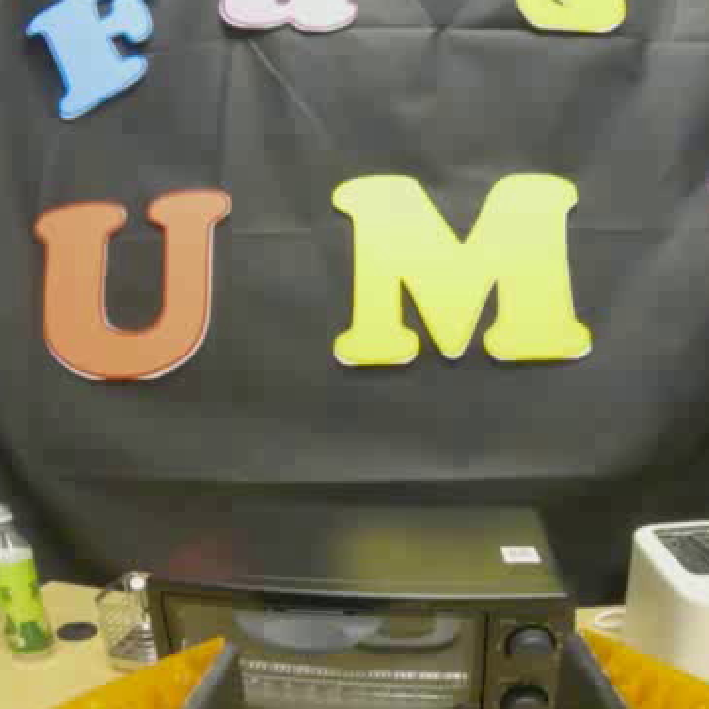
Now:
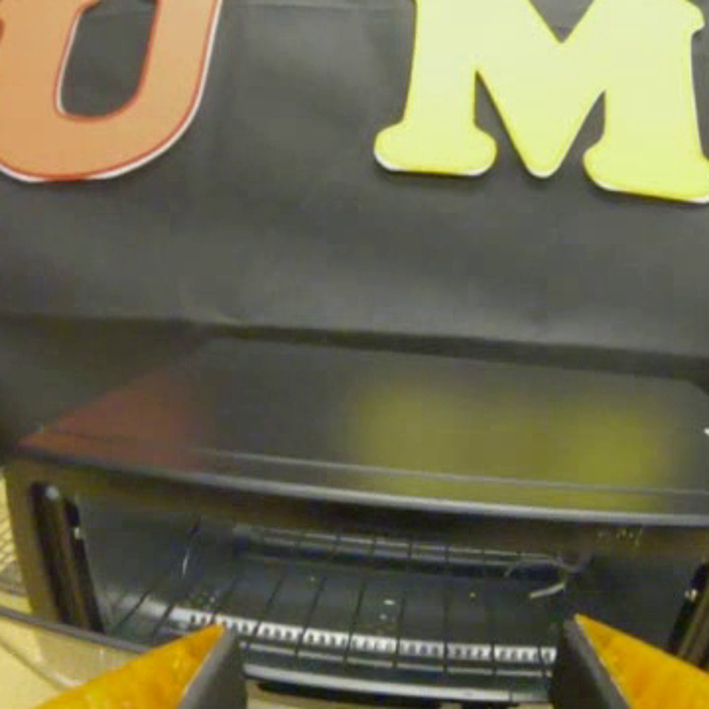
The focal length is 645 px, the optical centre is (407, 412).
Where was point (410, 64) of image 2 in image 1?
[353, 278]
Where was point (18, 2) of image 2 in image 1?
[55, 223]
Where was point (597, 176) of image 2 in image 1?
[495, 351]
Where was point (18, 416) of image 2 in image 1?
[104, 546]
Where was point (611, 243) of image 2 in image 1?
[510, 399]
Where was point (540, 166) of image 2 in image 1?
[452, 350]
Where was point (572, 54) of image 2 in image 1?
[471, 251]
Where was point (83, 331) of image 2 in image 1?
[148, 487]
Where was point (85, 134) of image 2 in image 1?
[129, 344]
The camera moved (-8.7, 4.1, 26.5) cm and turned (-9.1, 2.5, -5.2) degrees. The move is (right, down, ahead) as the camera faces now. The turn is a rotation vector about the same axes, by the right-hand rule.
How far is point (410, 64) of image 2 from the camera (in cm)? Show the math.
Same point in image 1: (353, 278)
Lens distortion: too large to triangulate
Depth by eye ~ 54.2 cm
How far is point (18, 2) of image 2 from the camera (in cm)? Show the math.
Same point in image 1: (55, 223)
Lens distortion: too large to triangulate
Depth by eye ~ 49.2 cm
